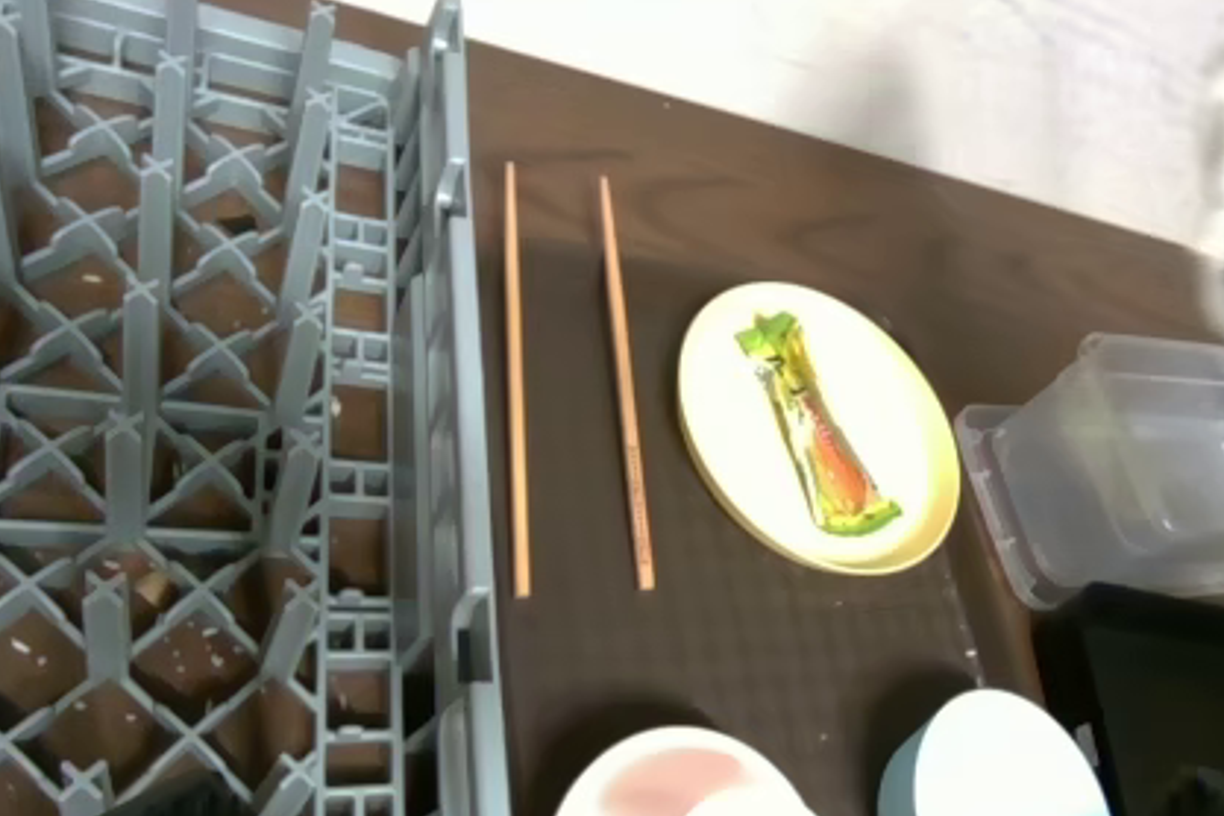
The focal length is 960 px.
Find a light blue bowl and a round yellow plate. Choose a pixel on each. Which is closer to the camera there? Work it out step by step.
Light blue bowl: at (990, 764), depth ≈ 48.0 cm
Round yellow plate: at (887, 409), depth ≈ 58.5 cm
Depths: 48.0 < 58.5
Closer: light blue bowl
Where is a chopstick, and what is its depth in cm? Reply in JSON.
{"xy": [612, 265], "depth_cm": 51.4}
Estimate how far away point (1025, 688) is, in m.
0.54
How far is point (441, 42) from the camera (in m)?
0.43
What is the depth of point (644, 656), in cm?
43.8
